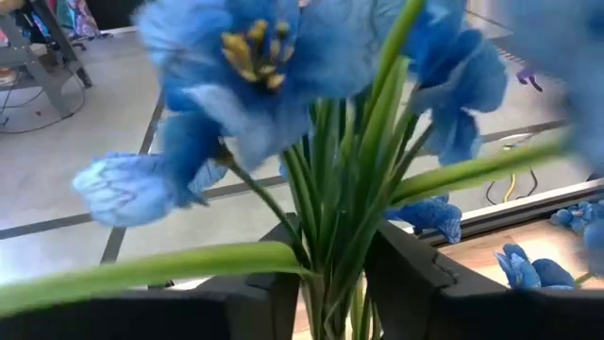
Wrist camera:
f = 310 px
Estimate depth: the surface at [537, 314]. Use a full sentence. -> From the viewpoint of this photo, the surface at [537, 314] is 0.04 m away.
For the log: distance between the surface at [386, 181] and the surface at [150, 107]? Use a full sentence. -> Going straight from the surface at [386, 181] to the surface at [150, 107] covers 2.76 m.
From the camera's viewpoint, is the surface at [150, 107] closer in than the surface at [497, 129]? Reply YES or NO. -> NO.
